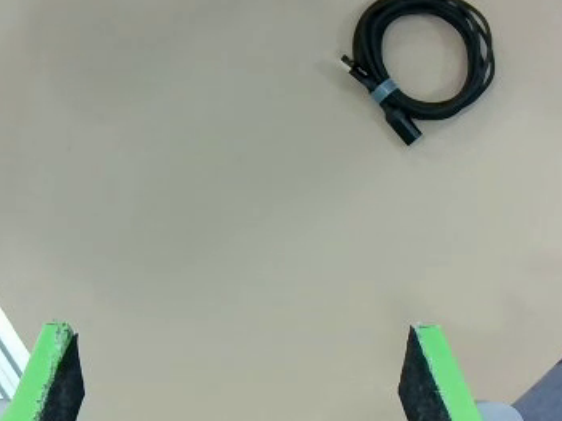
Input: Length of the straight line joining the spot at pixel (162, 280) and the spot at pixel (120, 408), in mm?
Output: 111 mm
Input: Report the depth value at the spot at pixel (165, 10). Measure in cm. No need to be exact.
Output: 48 cm
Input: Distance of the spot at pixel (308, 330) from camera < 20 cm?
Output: no
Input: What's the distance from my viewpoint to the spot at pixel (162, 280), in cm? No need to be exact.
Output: 45 cm
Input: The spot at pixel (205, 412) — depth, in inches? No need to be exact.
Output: 17 in
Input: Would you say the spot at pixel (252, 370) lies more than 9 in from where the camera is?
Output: yes
